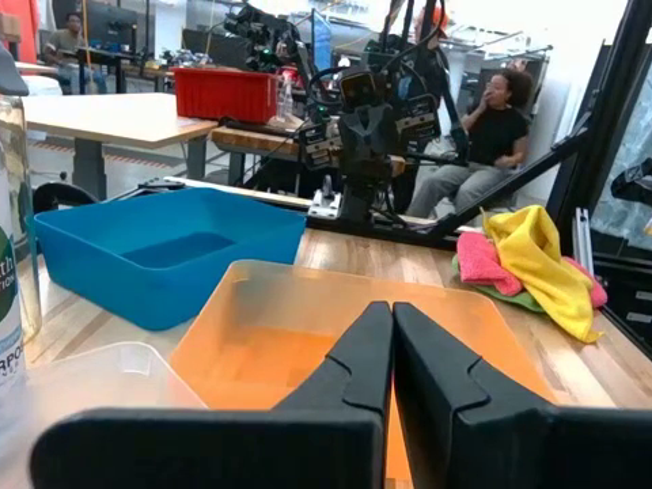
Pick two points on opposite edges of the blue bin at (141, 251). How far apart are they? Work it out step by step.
Actual span ≈ 27.6 cm
Edge pixels: (52, 279), (299, 239)
Apparent span = √((299 − 52)² + (279 − 239)²) = 250 px
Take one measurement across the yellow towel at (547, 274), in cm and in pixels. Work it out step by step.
Actual span ≈ 19.7 cm
Edge pixels: (508, 214), (590, 341)
Apparent span = √((590 − 508)² + (341 − 214)²) = 151 px
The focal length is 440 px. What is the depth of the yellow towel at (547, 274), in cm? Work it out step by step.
Distance from the camera = focal length × actual span / apparent span = 440 × 19.7 / 151 = 57.4 cm
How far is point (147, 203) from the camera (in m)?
0.57
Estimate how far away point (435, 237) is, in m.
0.78
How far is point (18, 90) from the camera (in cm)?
18.9
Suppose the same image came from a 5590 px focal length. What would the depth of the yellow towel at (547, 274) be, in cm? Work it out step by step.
Distance from the camera = focal length × actual span / apparent span = 5590 × 19.7 / 151 = 729.3 cm
